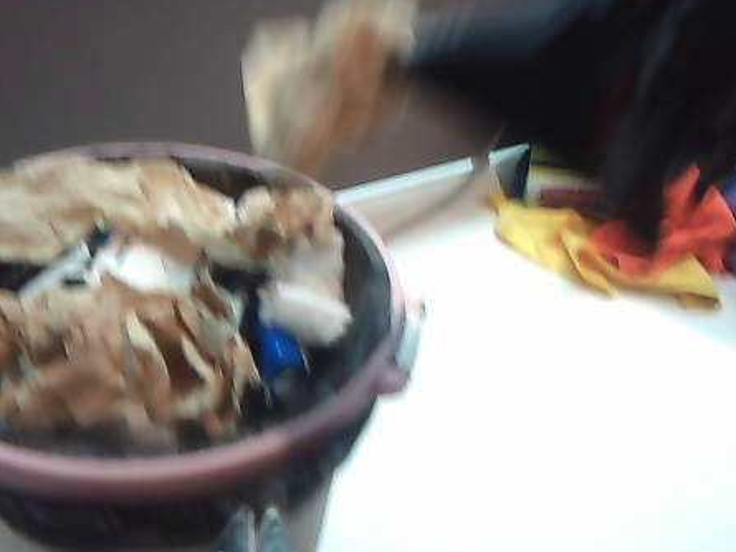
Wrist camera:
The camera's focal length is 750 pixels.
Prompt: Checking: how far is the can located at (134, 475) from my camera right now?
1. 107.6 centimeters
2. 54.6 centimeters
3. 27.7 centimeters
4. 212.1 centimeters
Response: 3.

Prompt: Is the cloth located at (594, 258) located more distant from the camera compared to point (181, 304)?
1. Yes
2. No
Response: 1.

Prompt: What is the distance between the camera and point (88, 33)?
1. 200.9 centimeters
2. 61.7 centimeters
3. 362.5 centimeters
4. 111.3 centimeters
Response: 2.

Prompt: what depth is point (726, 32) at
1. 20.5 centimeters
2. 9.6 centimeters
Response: 1.

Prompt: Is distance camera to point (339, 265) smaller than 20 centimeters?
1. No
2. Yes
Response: 1.

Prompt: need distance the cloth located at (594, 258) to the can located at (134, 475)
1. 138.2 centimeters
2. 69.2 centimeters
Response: 2.

